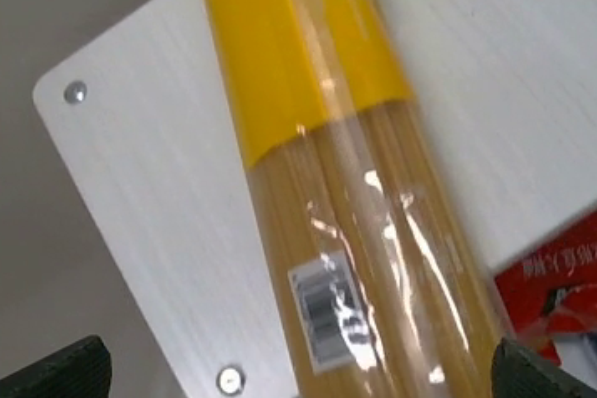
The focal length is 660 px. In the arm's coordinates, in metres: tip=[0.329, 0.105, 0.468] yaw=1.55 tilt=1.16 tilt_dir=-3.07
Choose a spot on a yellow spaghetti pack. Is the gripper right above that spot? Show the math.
Yellow spaghetti pack: at (392, 325)
Where the gripper would land: (353, 382)
Offset right in the picture ~ 0.015 m
Offset up in the picture ~ 0.018 m
Picture right, in the arm's axes = (cos(yaw), sin(yaw)) = (cos(1.55), sin(1.55)) = (0.021, 1.000)
Picture up, in the arm's axes = (-sin(yaw), cos(yaw)) = (-1.000, 0.021)
Move = offset right * picture right + offset up * picture up = 0.015 * (0.021, 1.000) + 0.018 * (-1.000, 0.021) = (-0.018, 0.015) m
Target = tip + move = (0.329, 0.105) + (-0.018, 0.015) = (0.311, 0.120) m
Length of the move = sqrt((-0.018)**2 + 0.015**2) = 0.023 m
Lined up (within 0.02 m)? 0.023 >= 0.02, so no
